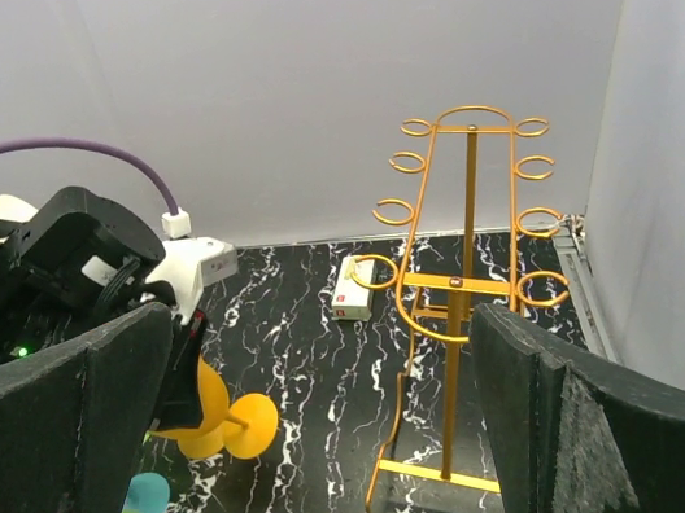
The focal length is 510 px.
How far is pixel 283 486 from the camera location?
604mm

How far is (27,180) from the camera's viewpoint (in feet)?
3.188

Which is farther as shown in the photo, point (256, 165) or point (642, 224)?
point (256, 165)

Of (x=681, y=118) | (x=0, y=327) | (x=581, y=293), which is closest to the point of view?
(x=0, y=327)

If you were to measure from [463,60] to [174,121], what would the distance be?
0.483 m

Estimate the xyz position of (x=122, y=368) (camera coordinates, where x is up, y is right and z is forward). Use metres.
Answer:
(-0.025, -0.049, 0.114)

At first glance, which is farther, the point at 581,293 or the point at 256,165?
the point at 256,165

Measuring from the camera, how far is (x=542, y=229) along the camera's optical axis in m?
0.884

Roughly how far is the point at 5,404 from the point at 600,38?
2.726 feet

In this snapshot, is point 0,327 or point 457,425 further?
point 457,425

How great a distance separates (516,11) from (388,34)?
18.1cm

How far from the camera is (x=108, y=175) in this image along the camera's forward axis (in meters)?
0.947

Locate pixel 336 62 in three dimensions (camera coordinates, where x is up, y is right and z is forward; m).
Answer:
(0.296, -0.009, 0.777)

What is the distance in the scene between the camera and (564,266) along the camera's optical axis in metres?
0.809

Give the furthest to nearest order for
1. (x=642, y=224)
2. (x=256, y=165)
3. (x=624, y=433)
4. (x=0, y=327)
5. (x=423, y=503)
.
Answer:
(x=256, y=165) → (x=642, y=224) → (x=423, y=503) → (x=0, y=327) → (x=624, y=433)

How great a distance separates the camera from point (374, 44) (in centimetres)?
75.4

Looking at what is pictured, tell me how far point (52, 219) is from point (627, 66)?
68.2 cm

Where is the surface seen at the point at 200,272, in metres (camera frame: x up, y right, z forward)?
(-0.013, -0.111, 0.399)

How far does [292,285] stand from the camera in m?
0.876

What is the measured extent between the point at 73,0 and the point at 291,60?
1.096ft

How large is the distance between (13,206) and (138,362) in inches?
29.30

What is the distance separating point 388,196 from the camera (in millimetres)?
917

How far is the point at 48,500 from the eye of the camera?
0.085m
